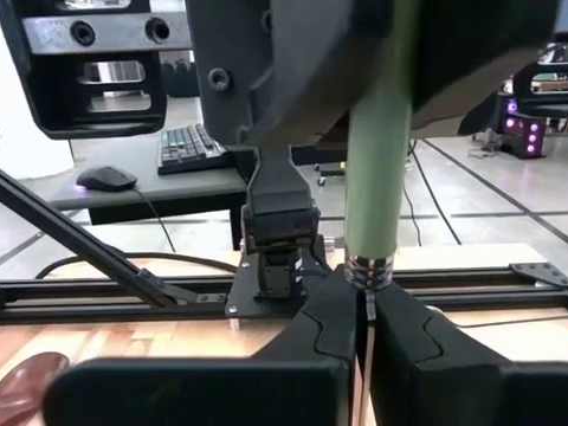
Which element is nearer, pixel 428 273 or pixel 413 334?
pixel 413 334

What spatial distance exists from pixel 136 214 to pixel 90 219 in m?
0.081

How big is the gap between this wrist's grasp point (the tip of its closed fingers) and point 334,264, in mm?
487

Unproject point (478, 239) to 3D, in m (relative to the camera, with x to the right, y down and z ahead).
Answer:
(1.332, 0.182, 2.519)

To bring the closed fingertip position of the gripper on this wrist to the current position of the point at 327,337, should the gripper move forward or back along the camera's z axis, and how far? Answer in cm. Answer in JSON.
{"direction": "back", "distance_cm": 4.3}

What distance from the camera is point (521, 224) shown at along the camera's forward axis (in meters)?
2.699

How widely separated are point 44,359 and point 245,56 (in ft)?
1.417

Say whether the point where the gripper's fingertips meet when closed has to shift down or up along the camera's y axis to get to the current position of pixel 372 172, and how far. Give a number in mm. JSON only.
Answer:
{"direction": "up", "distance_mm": 26}

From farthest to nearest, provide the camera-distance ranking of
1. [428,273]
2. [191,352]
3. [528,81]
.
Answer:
[428,273], [191,352], [528,81]

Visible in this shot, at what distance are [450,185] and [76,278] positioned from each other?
3.596m

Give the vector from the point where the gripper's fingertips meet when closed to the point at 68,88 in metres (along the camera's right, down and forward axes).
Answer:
(-0.086, -0.057, 0.016)

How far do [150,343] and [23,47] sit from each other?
40.4 cm

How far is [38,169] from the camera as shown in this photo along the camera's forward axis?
3.898 meters

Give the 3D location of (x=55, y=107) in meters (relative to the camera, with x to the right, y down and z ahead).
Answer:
(-0.069, -0.032, 0.123)

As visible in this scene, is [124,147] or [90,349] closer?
[90,349]

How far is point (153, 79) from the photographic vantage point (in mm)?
120

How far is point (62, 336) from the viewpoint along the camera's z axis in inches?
18.75

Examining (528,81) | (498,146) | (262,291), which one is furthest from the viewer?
(498,146)

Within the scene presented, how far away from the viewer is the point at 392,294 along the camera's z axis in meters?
0.081

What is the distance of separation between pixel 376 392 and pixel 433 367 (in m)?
0.031

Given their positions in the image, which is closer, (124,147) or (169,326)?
(169,326)

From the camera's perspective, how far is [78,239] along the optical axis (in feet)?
1.499

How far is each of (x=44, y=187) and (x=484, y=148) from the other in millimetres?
4897

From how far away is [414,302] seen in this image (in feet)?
0.251

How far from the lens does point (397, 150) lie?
63 mm

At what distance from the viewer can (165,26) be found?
10.8cm

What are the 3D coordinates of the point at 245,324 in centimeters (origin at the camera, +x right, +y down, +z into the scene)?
(-4.5, 13.6, 47.4)
